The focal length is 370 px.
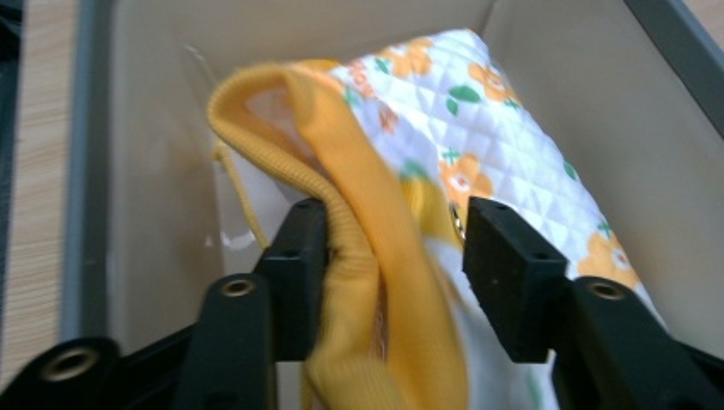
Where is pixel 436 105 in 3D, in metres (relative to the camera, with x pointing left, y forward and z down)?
(-0.033, 0.164, -0.044)

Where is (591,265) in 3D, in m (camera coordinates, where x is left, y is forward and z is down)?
(-0.087, 0.140, 0.023)

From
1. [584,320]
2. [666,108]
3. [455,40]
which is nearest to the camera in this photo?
[584,320]

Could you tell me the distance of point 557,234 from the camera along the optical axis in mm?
145

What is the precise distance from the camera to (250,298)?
0.064 metres

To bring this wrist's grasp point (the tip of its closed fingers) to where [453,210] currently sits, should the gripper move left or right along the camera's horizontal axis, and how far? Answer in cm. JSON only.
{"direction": "right", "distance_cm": 2.5}

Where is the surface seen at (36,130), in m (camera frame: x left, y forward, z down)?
(0.177, 0.200, -0.041)

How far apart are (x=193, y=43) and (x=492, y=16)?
15.6 cm

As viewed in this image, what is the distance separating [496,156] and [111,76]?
14.4 cm

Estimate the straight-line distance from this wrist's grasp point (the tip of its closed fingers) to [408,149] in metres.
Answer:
0.054

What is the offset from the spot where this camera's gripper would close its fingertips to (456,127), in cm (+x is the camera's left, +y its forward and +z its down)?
(-3.2, 4.9, -4.2)

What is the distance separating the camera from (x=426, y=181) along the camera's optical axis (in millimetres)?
139

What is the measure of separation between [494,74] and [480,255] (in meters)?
0.108

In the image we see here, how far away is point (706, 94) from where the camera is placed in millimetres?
123

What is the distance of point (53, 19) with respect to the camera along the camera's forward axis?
0.226m

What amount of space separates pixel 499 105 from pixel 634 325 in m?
0.116

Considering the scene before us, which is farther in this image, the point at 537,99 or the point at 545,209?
the point at 537,99

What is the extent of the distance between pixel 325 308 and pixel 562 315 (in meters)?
0.049

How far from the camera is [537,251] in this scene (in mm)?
73

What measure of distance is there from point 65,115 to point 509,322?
24.2 centimetres

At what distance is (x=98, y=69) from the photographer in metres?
0.115

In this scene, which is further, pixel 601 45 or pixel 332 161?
pixel 601 45

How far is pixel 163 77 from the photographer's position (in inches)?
6.10

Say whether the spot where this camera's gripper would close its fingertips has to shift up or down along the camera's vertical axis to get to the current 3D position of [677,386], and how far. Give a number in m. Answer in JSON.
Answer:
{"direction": "down", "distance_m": 0.016}

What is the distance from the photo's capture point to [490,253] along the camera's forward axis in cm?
8.5

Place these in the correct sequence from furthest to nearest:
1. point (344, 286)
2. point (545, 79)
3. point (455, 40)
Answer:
point (545, 79) → point (455, 40) → point (344, 286)

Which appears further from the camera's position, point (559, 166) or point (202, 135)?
point (202, 135)
